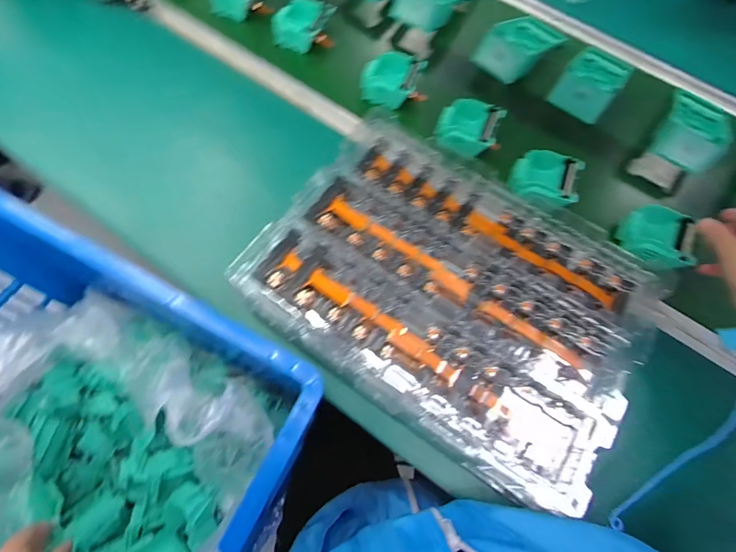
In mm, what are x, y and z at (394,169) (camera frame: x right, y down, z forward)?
(33, -132, 476)

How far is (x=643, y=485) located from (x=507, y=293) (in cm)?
24.8

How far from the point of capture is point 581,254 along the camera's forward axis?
0.433 m

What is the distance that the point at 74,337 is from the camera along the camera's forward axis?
1.706 feet

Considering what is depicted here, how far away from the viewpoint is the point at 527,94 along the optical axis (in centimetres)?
63.8

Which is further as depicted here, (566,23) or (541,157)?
(566,23)

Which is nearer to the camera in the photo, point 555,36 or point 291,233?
point 291,233

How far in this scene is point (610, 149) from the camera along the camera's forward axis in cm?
59.0

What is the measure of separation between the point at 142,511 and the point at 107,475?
0.148m

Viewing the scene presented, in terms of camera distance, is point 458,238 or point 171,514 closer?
point 458,238

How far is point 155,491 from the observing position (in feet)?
1.769

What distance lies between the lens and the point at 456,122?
0.576 meters

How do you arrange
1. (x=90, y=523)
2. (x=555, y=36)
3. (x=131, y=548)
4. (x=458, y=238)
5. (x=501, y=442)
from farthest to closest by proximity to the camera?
(x=555, y=36), (x=90, y=523), (x=131, y=548), (x=458, y=238), (x=501, y=442)

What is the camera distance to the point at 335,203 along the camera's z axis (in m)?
0.428

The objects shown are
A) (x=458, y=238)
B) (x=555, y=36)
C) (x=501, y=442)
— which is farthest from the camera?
(x=555, y=36)

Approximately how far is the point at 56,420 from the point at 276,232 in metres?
0.508

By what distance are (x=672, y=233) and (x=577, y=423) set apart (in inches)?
13.63

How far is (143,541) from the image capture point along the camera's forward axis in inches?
20.11

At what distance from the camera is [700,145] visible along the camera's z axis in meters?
0.561

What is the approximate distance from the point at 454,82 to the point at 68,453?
0.876 metres

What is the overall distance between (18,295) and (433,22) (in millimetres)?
797

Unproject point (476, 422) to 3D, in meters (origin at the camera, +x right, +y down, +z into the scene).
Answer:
(0.108, 0.145, 0.380)

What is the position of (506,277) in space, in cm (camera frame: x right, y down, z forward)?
(14.8, 0.1, 41.2)
